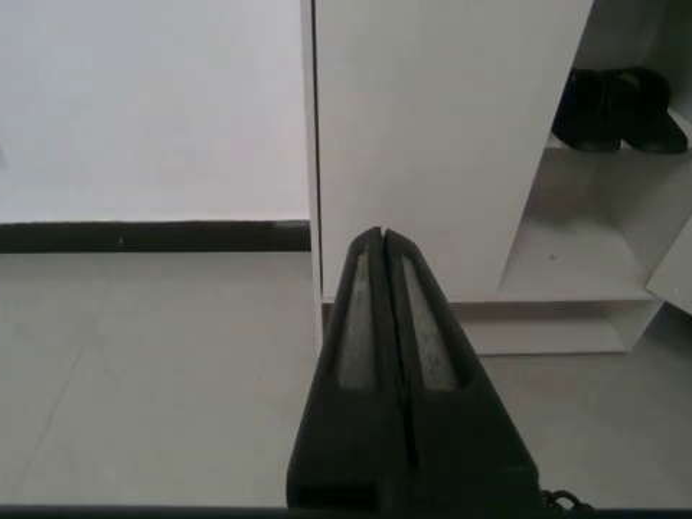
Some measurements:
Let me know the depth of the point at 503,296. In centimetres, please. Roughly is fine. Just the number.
62
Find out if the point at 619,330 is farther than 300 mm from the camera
yes
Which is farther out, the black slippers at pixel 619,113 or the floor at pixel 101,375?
floor
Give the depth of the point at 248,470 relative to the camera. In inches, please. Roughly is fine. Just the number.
23
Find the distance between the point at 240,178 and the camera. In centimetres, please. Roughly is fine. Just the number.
77
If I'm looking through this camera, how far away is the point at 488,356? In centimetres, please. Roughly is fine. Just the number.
70
